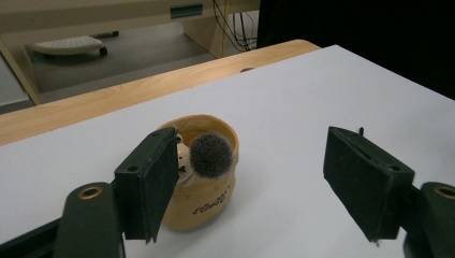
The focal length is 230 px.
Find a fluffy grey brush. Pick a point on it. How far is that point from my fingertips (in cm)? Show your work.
Where the fingertips would meet: at (247, 144), depth ≈ 11.4 cm
Fluffy grey brush: at (210, 148), depth ≈ 11.7 cm
Ahead = object depth - fingertip depth = 11.7 - 11.4 = 0.3 cm
Right of the fingertips ≈ -1.8 cm
Down from the fingertips ≈ 0.3 cm
Straight-line distance = √(ahead² + right² + down²) = √(0.3² + (-1.8)² + 0.3²) = 1.8 cm
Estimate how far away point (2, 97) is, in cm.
110.8
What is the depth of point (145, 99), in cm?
38.7
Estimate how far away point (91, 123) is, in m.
0.307
